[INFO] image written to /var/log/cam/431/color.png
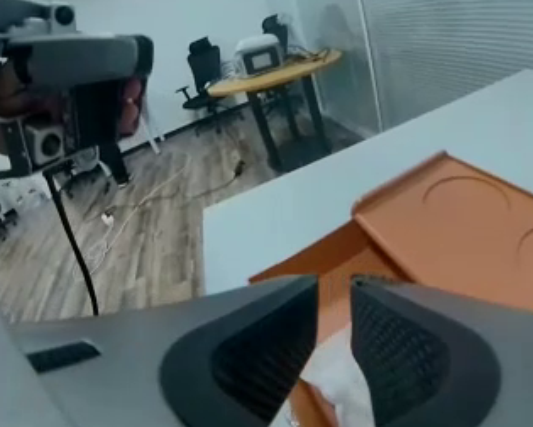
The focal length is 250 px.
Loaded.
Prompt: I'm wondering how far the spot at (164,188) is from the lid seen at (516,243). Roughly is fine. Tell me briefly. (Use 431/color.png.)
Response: Close to 2.6 m.

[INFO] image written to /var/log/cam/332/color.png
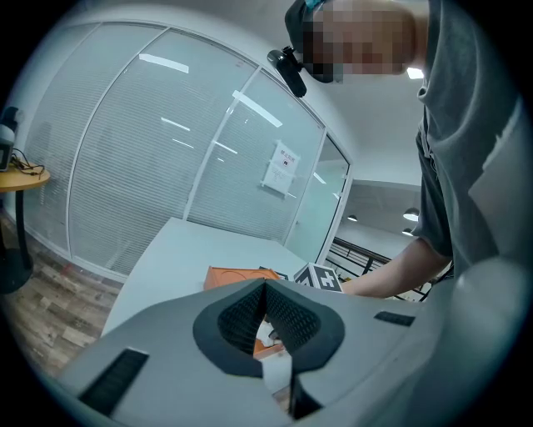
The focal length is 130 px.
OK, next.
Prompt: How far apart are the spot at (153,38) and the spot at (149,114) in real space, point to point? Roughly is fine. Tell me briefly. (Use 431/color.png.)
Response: I get 1.0 m.

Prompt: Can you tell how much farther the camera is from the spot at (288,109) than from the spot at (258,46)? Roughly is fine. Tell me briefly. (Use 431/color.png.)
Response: Depth difference is 0.7 m.

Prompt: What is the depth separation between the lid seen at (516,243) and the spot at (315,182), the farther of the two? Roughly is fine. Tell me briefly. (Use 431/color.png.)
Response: Roughly 0.3 m.

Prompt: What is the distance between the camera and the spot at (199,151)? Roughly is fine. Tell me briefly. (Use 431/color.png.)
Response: I'd estimate 2.9 m.

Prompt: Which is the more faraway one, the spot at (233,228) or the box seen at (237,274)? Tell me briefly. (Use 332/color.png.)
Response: It's the spot at (233,228).

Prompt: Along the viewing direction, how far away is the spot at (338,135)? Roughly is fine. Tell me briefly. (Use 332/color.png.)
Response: Looks like 1.6 m.

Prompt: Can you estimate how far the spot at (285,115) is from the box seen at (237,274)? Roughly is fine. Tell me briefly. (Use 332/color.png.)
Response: Estimated: 1.4 m.

